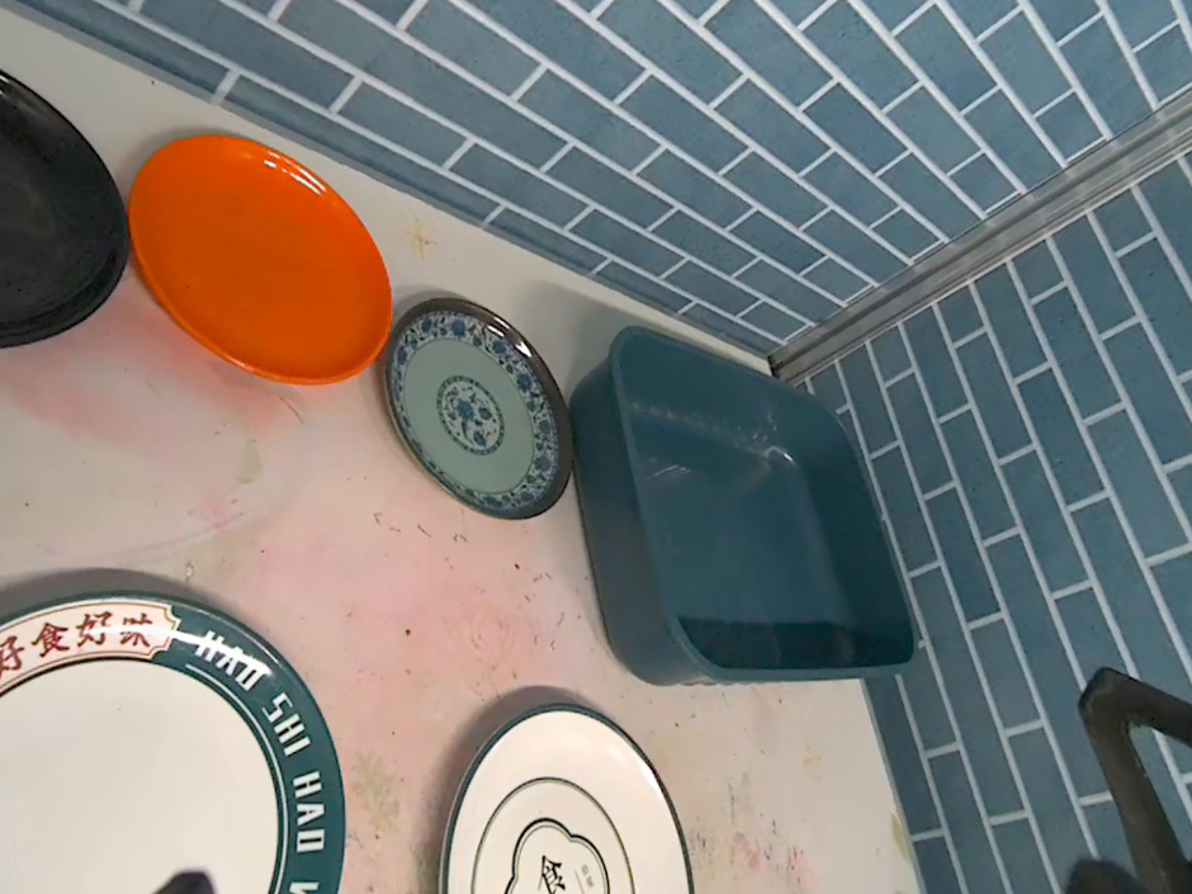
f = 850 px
### What's the camera depth reading for the glossy round orange plate located at (x=260, y=263)? Answer in a sentence.
I'd say 492 millimeters.

### Width of the round teal-patterned plate located at (x=472, y=395) please. Tell me briefly.
Something like 151 millimeters.

### depth from camera for the round teal-patterned plate located at (x=472, y=395)
Tell me briefly.
Around 574 millimeters.

